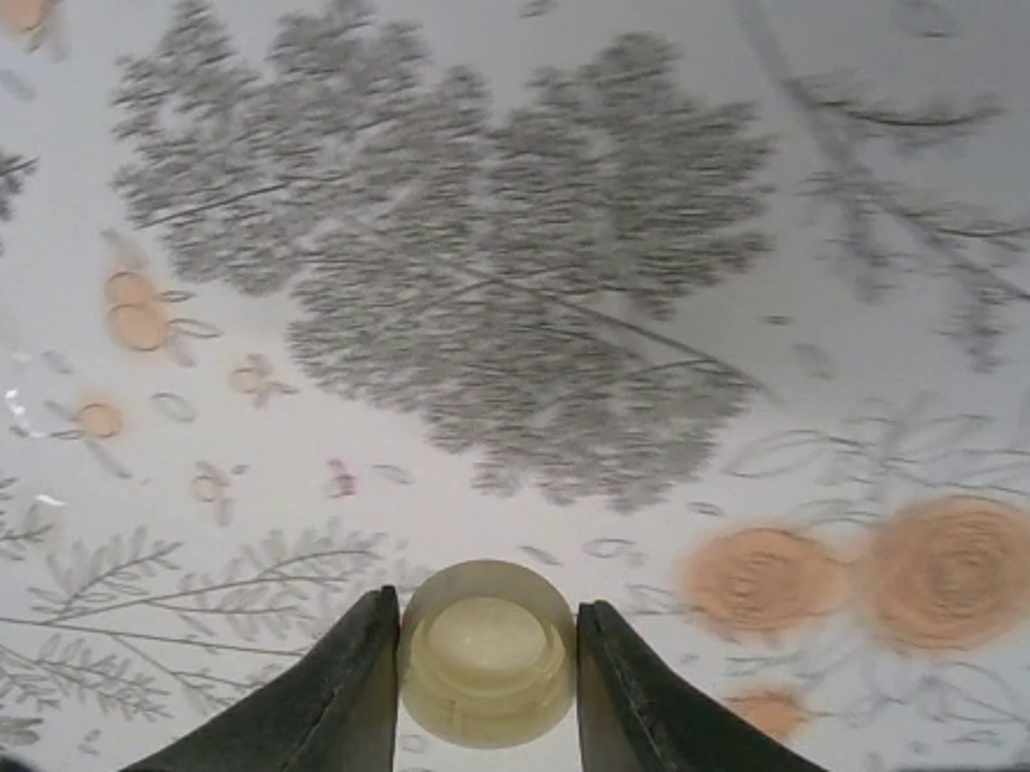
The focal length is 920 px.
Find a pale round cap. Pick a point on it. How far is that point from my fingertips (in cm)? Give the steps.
Where the fingertips would meet: pixel (489, 616), depth ≈ 14.9 cm
Pale round cap: pixel (487, 628), depth ≈ 14.0 cm
Forward = object depth - fingertip depth = 14.0 - 14.9 = -0.9 cm
Right of the fingertips ≈ 0.0 cm
Down from the fingertips ≈ 0.1 cm
Distance = √(forward² + right² + down²) = √((-0.9)² + 0.0² + 0.1²) = 0.9 cm
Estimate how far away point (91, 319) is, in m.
0.186
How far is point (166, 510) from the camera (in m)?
0.205
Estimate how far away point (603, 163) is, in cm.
16.3
